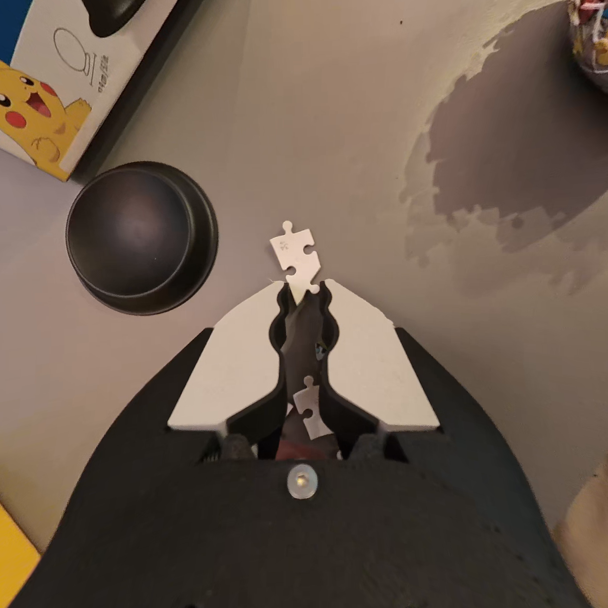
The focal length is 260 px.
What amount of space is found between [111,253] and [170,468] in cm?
13.3

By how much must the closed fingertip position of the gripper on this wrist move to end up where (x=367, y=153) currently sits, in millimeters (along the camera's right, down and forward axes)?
(36, -75, 3)

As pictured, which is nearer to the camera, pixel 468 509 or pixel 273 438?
pixel 468 509

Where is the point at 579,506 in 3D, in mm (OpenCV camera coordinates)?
(165, 121, 153)

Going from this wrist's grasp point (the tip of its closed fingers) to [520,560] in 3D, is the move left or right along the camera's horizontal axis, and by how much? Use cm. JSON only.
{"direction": "right", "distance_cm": 3.4}

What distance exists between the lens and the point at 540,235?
5.42 inches

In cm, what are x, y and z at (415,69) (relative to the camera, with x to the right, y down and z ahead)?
(6.3, -13.2, 14.4)

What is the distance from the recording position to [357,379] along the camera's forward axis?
74mm

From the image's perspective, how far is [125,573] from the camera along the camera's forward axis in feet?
0.127

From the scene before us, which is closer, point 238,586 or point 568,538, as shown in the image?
point 238,586

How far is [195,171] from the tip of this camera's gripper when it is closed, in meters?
0.095

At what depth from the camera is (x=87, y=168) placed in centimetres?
15.7

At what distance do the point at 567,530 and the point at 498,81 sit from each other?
26.0cm

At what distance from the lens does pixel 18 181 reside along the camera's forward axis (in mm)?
160

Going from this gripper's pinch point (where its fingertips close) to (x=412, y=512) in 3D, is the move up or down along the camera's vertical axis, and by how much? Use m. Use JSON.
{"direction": "down", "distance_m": 0.047}

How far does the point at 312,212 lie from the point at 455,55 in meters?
0.117

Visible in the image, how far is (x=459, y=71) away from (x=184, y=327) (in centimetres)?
21.3

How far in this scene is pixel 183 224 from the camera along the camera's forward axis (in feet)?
0.456

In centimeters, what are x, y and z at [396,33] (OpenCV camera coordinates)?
(5.3, -15.4, 14.5)

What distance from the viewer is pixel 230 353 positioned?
0.271ft

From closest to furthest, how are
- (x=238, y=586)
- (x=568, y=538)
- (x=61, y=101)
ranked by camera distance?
1. (x=238, y=586)
2. (x=61, y=101)
3. (x=568, y=538)

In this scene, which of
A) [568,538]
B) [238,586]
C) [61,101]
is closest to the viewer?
[238,586]

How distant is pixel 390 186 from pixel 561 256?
0.099 meters

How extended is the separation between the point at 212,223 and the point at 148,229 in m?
0.034

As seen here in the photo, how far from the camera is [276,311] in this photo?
0.102 metres

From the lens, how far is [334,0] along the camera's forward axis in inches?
5.80
